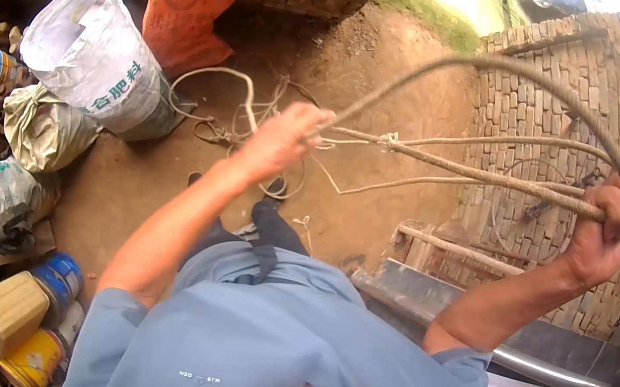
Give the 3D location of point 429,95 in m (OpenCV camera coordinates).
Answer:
(0.795, -0.634, 1.553)

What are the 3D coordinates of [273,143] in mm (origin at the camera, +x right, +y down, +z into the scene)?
(-50, -69, 363)

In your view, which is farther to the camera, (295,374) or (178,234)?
(178,234)

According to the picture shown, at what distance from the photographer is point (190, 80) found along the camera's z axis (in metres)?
1.081

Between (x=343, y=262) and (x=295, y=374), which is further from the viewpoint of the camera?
(x=343, y=262)

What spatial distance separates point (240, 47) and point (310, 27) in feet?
1.262

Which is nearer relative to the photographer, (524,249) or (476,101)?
(524,249)

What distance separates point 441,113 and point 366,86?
651 millimetres

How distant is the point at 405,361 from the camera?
0.788ft

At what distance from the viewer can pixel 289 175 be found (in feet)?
4.592

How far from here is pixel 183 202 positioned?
30.9 centimetres

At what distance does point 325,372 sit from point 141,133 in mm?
1208

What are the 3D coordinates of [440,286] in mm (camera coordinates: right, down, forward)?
(776, 559, 1389)

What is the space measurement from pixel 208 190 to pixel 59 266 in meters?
1.369

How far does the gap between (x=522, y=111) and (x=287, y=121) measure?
5.709 feet

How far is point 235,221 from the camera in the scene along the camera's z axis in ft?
4.493

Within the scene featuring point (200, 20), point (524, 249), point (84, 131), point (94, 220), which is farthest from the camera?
point (524, 249)

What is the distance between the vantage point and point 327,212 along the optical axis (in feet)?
4.957

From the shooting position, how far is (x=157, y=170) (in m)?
1.151

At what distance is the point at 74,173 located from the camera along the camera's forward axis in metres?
0.958

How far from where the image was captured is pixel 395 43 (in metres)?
1.400

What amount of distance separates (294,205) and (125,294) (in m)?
1.211

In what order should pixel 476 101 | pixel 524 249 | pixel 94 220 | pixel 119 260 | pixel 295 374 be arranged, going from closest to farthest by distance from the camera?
pixel 295 374
pixel 119 260
pixel 94 220
pixel 524 249
pixel 476 101
